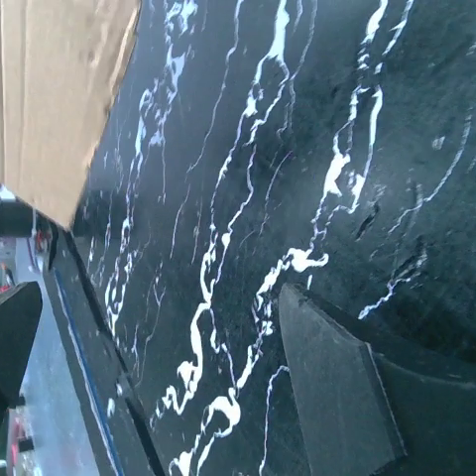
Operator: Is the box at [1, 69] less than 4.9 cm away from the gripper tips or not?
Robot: Nope
